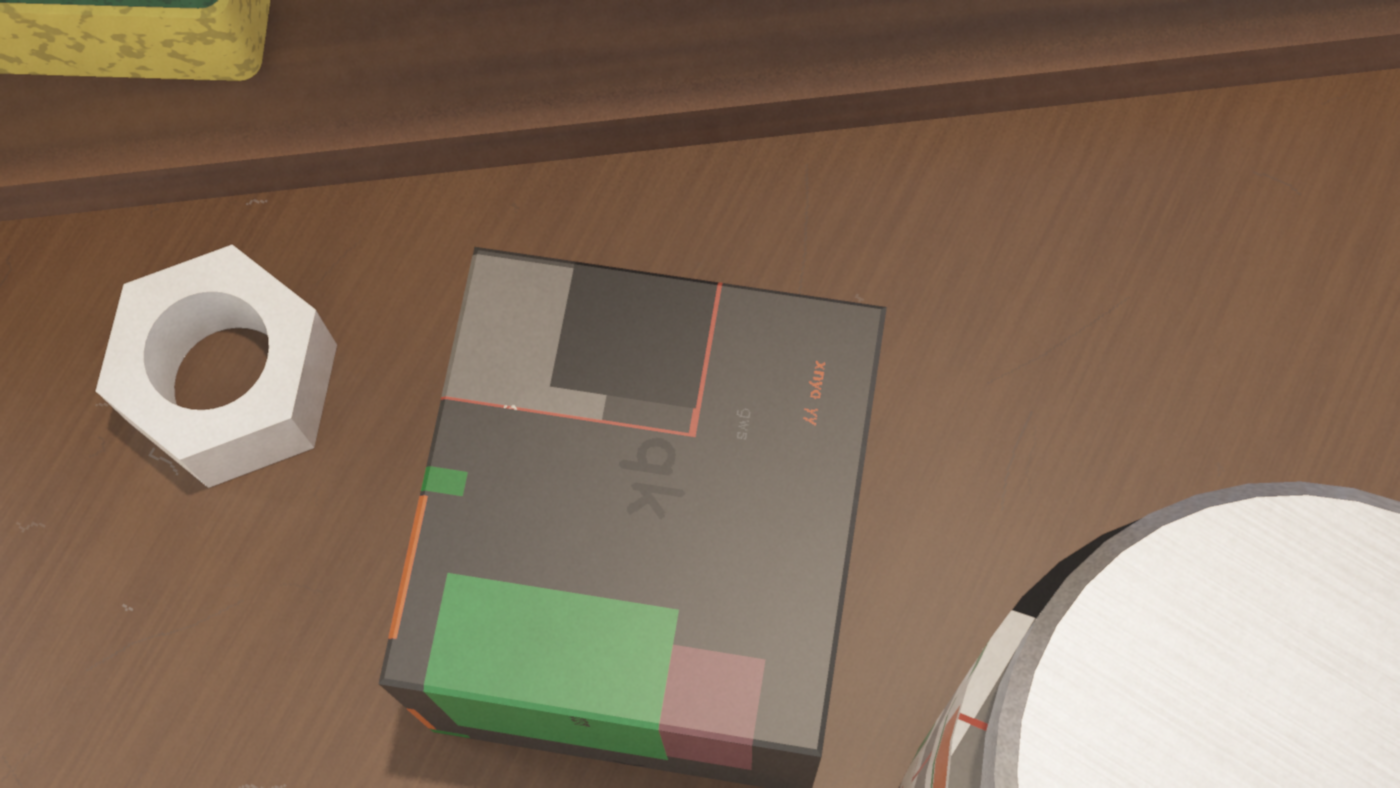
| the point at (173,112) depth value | 31.8 cm |
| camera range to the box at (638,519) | 25.8 cm |
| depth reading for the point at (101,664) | 30.2 cm |
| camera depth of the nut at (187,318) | 31.0 cm |
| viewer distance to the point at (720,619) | 25.3 cm |
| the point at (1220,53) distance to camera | 31.7 cm |
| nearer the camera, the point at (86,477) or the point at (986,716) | The point at (986,716) |
